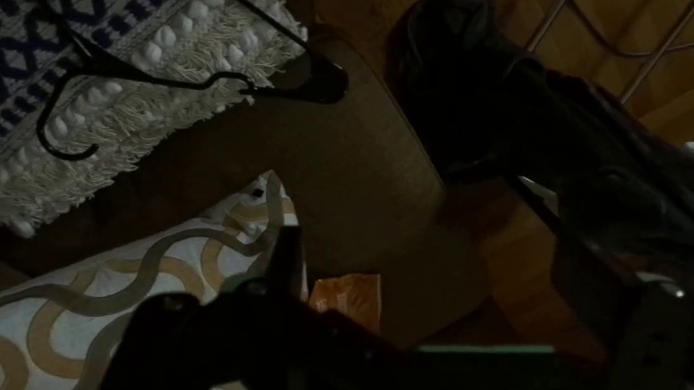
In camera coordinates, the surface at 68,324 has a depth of 52.5 centimeters.
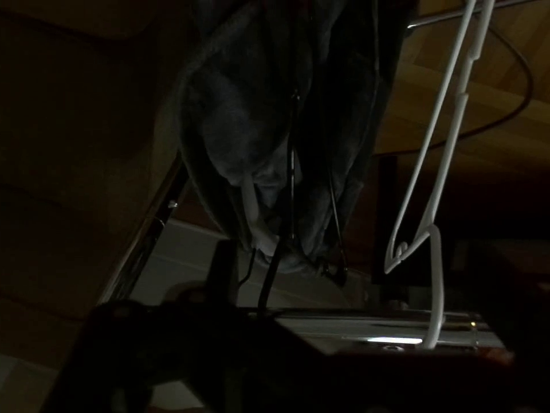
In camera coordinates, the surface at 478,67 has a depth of 101.5 centimeters.
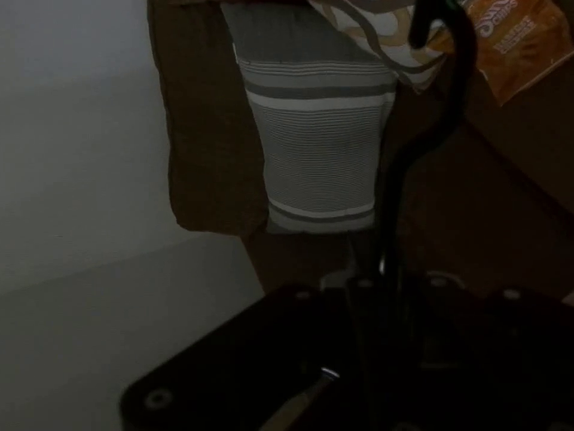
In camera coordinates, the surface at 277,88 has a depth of 82.2 centimeters.
